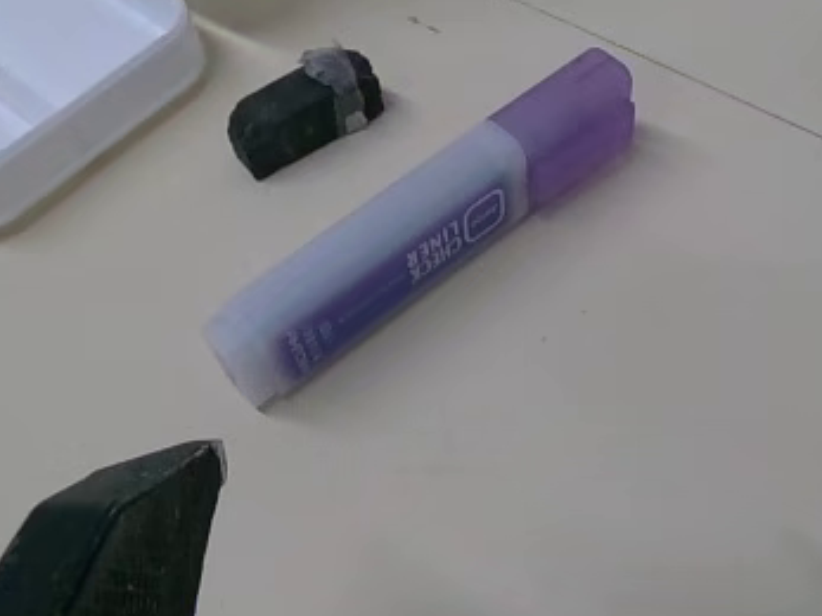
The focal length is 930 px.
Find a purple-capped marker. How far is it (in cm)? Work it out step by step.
Position in the image: (418, 228)
Edge pixels: (226, 370), (631, 85)
Span in the image = √((631 − 226)² + (370 − 85)²) = 495 px
Real span ≈ 11.2 cm
Distance = focal length × real span / span in the image = 930 × 11.2 / 495 = 21.0 cm
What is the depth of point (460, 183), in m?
0.202
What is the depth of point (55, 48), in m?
0.259
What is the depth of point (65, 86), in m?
0.251
